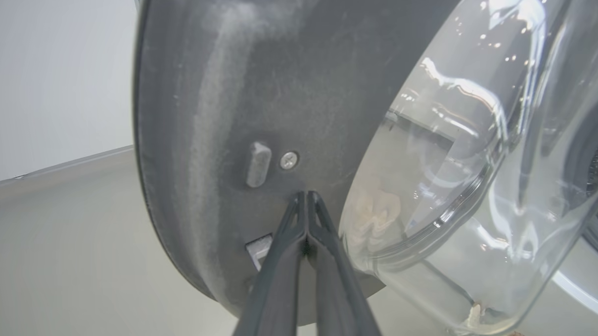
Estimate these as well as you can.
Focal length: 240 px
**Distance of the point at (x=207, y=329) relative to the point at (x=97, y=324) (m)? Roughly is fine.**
0.20 m

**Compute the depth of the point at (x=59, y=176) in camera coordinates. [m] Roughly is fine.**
0.71 m

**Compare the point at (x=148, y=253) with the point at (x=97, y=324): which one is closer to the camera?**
the point at (x=97, y=324)

